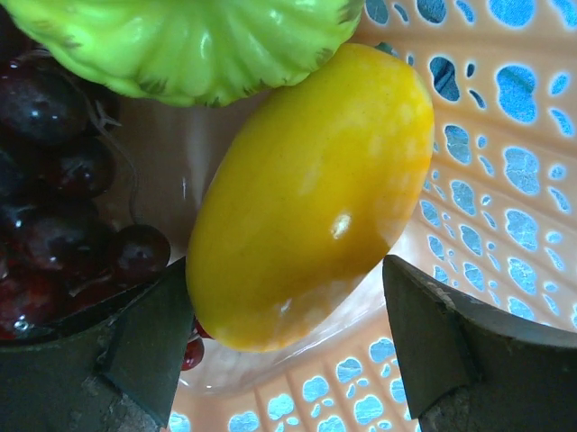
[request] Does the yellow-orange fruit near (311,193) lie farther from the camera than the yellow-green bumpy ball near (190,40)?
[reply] Yes
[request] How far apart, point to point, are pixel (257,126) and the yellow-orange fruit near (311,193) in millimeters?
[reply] 23 mm
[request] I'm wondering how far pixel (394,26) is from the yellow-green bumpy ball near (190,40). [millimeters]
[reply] 66 mm
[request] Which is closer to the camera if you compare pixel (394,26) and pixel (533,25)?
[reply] Pixel (533,25)
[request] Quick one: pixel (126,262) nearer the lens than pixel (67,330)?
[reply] No
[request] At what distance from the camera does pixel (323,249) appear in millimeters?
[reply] 96 mm
